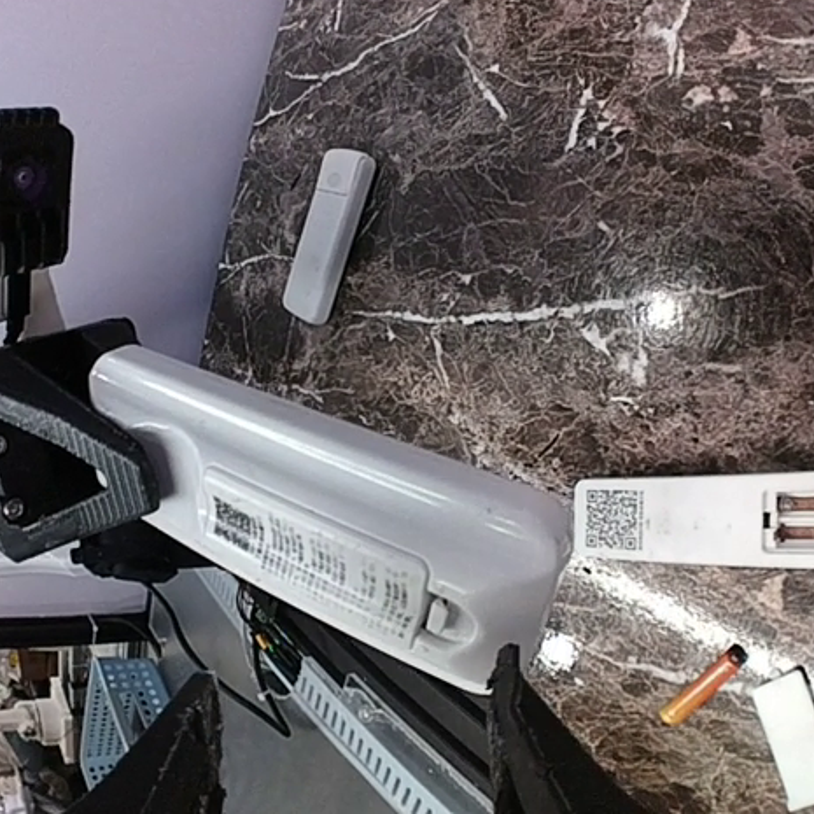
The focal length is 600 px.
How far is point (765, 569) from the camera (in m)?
0.195
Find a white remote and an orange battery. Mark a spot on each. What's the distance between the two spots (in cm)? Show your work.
White remote: pixel (345, 174), depth ~ 42.3 cm
Orange battery: pixel (730, 660), depth ~ 19.3 cm
Offset across the image ~ 31.4 cm
Depth offset = 42.3 - 19.3 = 23.0 cm
Distance = sqrt(offset across the image**2 + depth offset**2) = sqrt(31.4**2 + 23.0**2) = 38.9 cm
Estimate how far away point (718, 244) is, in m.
0.222
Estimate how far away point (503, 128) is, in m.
0.326
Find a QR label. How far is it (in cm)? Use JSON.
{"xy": [615, 512], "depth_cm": 23.5}
